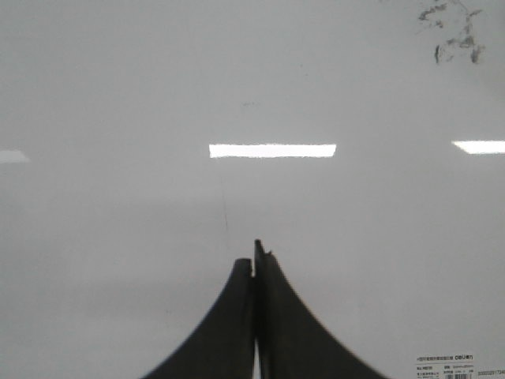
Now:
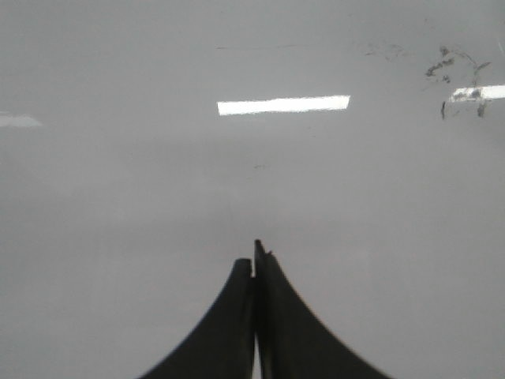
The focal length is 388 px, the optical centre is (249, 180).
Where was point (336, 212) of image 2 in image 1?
[327, 158]
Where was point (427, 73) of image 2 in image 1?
[420, 17]
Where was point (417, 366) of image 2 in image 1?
[415, 342]
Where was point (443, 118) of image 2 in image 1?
[437, 63]
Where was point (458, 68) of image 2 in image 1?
[451, 14]
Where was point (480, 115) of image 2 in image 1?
[474, 61]
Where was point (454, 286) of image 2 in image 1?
[452, 247]
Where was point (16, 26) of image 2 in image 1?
out of view
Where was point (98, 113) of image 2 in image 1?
[82, 41]
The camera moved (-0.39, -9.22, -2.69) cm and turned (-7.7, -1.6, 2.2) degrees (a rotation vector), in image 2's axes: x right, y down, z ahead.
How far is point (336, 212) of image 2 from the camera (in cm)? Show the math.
In image 1: (327, 158)
Lens distortion: small
Corrected for the turn = (327, 158) rotated by (7.7, 1.6, -2.2) degrees = (338, 101)
Disparity in y = 101 - 212 = -111 px
Pixels from centre = 101 - 180 = -79 px
Depth = (focal length * move down - pixels from centre * move ahead) / disparity = (388 * (-9.22) - (-79) * (-2.69)) / (-111) = (-3577.36 - 212.51) / (-111) = -3789.87 / (-111) = 34.1 cm
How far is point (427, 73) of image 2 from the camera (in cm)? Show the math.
In image 1: (420, 17)
Lens distortion: small
Corrected for the turn = (420, 17) rotated by (7.7, 1.6, -2.2) degrees = (438, -59)
Disparity in y = -59 - 73 = -132 px
Pixels from centre = -59 - 180 = -239 px
Depth = (focal length * move down - pixels from centre * move ahead) / disparity = (388 * (-9.22) - (-239) * (-2.69)) / (-132) = (-3577.36 - 642.91) / (-132) = -4220.27 / (-132) = 32.0 cm
